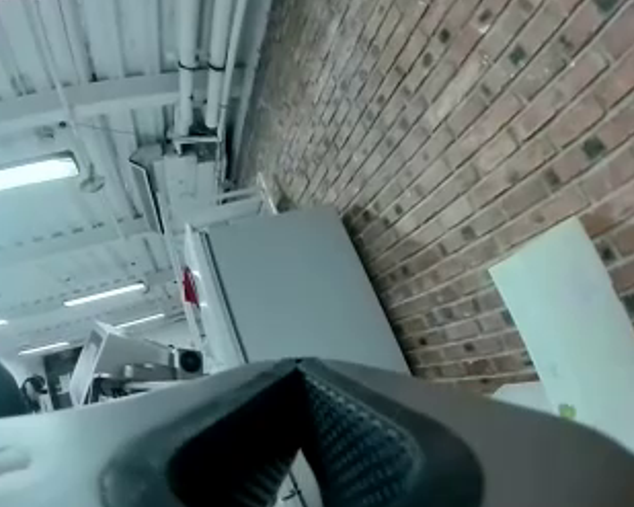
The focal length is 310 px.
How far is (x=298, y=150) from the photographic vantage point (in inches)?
56.84

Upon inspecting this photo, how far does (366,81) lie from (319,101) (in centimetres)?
31.2

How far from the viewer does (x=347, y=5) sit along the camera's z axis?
0.841 metres

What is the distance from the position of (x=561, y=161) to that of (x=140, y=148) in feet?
8.341

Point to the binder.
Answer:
[575, 310]

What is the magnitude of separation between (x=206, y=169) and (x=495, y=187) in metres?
2.219

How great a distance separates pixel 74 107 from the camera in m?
1.402

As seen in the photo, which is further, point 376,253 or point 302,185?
point 302,185

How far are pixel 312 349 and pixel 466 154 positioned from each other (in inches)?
27.37

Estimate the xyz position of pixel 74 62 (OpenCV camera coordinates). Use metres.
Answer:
(-1.422, -1.077, 1.301)

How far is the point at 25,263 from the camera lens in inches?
102.42

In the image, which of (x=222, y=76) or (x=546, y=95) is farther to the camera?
(x=222, y=76)

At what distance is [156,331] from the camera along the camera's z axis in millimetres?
3831

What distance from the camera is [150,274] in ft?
12.571

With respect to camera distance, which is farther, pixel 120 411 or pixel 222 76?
pixel 222 76

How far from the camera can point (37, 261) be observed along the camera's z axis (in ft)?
8.826

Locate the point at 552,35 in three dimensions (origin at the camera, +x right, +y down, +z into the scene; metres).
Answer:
(0.460, -0.392, 0.426)

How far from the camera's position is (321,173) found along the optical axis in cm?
131.4
